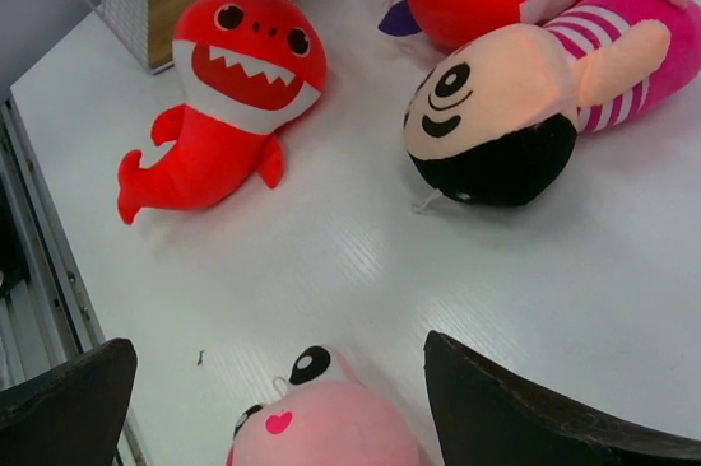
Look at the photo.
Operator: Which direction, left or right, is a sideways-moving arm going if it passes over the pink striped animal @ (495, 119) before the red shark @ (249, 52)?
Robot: Left.
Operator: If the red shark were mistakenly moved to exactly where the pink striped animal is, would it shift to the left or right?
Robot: Right.
